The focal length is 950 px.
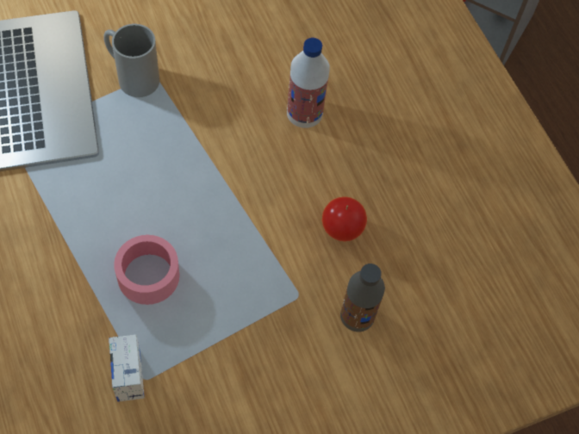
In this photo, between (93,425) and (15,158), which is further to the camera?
(15,158)

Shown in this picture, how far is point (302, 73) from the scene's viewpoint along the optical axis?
153.2 centimetres

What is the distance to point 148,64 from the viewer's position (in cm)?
159.6

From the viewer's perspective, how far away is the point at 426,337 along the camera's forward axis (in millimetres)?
1482

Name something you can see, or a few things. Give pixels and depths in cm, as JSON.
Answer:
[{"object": "bottle", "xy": [308, 85], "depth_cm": 154.5}]

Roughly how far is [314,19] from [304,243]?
1.539ft

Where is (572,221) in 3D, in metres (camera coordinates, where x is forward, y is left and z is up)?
(1.595, -0.474, -0.008)

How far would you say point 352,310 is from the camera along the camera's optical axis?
1417 millimetres

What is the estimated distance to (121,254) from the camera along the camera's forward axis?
1467 mm

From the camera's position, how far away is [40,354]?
1434 millimetres

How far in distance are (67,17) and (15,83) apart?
170mm

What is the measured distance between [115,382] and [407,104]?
0.721 meters

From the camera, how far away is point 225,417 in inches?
55.29

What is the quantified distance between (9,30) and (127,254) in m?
0.521

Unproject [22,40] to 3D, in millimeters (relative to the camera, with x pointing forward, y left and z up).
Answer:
(1695, 481, 318)

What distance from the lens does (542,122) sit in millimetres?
2537

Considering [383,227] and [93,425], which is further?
[383,227]
